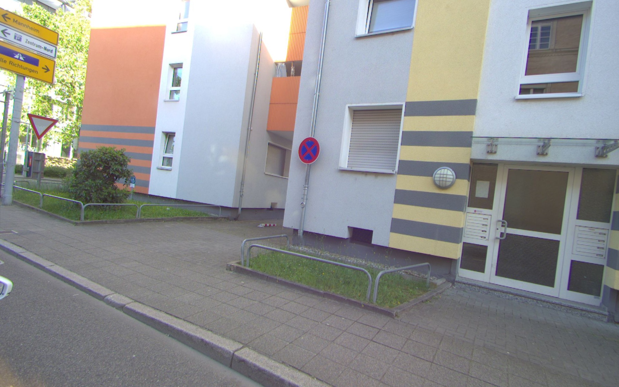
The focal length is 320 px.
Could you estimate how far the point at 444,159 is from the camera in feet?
19.3

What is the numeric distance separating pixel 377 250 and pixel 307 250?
155cm

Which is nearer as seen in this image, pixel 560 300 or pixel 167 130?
pixel 560 300

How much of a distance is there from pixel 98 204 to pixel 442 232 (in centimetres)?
835

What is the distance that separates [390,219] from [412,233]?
1.62ft

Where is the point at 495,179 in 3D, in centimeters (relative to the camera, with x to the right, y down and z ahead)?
(338, -40, 583)

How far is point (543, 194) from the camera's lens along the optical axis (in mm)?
7008

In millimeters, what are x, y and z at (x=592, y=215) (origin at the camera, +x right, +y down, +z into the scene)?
(4549, 215, 5137)

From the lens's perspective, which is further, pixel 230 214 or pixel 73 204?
pixel 230 214

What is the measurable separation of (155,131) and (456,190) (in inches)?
494

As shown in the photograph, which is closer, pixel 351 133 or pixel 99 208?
pixel 351 133

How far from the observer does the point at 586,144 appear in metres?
4.90

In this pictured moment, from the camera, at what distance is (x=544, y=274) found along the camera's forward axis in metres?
5.38

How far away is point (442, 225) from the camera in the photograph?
230 inches

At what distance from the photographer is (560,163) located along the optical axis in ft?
16.7

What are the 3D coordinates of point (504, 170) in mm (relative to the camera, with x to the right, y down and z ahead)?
(3514, -555, 5778)

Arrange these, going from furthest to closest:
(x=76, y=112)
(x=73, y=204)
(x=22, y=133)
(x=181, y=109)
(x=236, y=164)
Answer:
(x=76, y=112)
(x=22, y=133)
(x=181, y=109)
(x=236, y=164)
(x=73, y=204)

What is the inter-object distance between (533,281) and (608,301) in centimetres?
94

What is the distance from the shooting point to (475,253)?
596cm

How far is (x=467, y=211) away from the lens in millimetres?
6029

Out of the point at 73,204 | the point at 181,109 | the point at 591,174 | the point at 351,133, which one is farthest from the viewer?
the point at 181,109

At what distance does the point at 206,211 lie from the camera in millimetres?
12459

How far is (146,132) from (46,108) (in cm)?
2089
